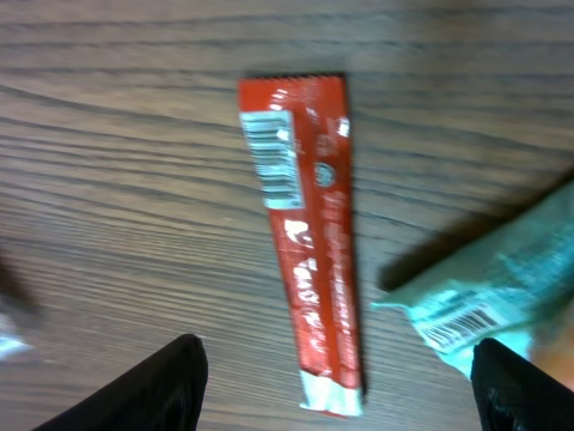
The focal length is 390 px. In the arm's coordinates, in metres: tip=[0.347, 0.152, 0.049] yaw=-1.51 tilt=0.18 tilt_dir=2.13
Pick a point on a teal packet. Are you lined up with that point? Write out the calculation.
Teal packet: at (501, 287)
Spot straight below the gripper: (366, 235)
Offset right in the image ~ 0.044 m
Offset up in the image ~ 0.000 m
Image right, in the arm's axes = (cos(yaw), sin(yaw)) = (cos(-1.51), sin(-1.51)) = (0.061, -0.998)
Image up, in the arm's axes = (-sin(yaw), cos(yaw)) = (0.998, 0.061)
Move = offset right * image right + offset up * image up = 0.044 * (0.061, -0.998) + 0.000 * (0.998, 0.061) = (0.003, -0.044) m
Target = tip + move = (0.347, 0.152) + (0.003, -0.044) = (0.350, 0.108) m
Distance to move = sqrt(0.003**2 + (-0.044)**2) = 0.044 m
Lined up (within 0.02 m)? 0.044 >= 0.02, so no
